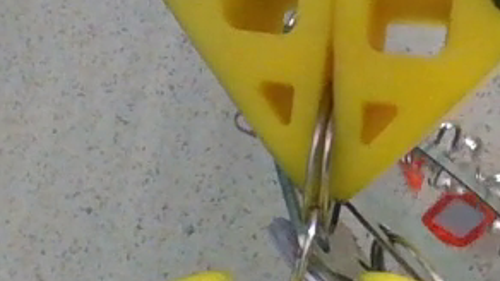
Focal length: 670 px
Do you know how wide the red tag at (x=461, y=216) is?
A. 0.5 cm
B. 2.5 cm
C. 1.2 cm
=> B
